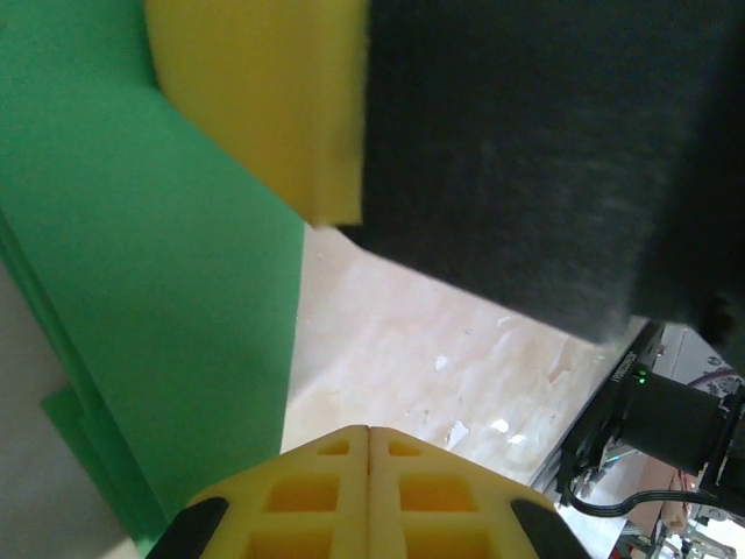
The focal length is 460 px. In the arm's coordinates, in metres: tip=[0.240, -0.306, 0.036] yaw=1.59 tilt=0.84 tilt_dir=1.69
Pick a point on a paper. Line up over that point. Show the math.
Paper: at (176, 292)
Going straight down, the gripper lands at: (301, 407)
Error right in the image ≈ -0.025 m
Error up in the image ≈ 0.036 m
Image right, in the arm's axes = (cos(yaw), sin(yaw)) = (cos(1.59), sin(1.59)) = (-0.019, 1.000)
Image up, in the arm's axes = (-sin(yaw), cos(yaw)) = (-1.000, -0.019)
Move = error right × image right + error up × image up = -0.025 × (-0.019, 1.000) + 0.036 × (-1.000, -0.019) = (-0.036, -0.026) m
New position = tip + move = (0.240, -0.306) + (-0.036, -0.026) = (0.204, -0.332) m
Distance to move = √((-0.036)² + (-0.026)²) = 0.044 m
Lined up before moving (within 0.02 m)? 0.044 ≥ 0.02, so no
